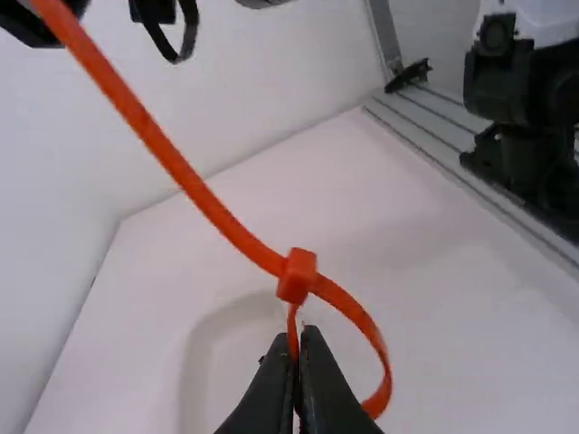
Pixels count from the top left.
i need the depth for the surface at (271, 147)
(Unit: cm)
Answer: 88.5 cm
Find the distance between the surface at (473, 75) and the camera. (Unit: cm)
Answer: 31.8 cm
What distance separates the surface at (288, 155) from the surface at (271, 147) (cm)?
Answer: 9.2 cm
